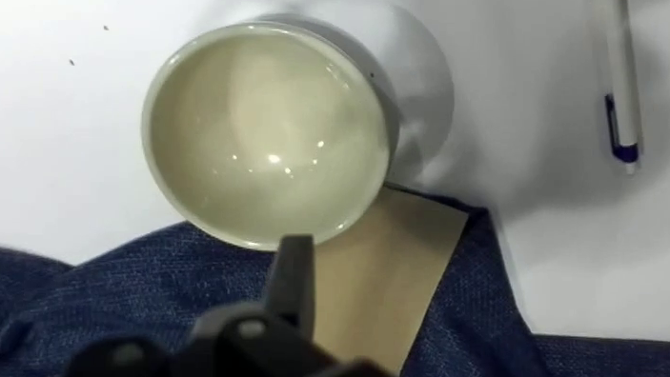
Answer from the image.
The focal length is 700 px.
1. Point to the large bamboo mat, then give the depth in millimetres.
No large bamboo mat in view, so I can't say.
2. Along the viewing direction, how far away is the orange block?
This image doesn't seem to have an orange block in it.
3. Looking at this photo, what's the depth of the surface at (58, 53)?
413 mm
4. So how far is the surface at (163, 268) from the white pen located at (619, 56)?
305 mm
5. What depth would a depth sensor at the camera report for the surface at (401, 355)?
476 mm
